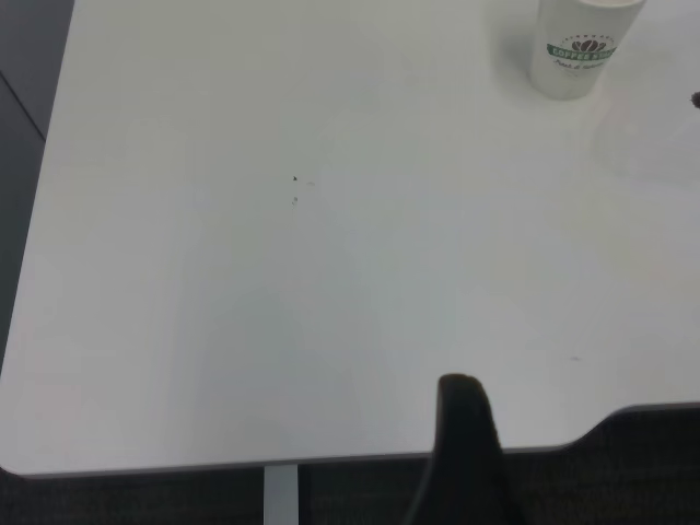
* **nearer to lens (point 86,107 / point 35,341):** point 35,341
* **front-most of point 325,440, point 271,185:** point 325,440
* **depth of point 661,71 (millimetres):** 604
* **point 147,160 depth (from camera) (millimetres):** 576
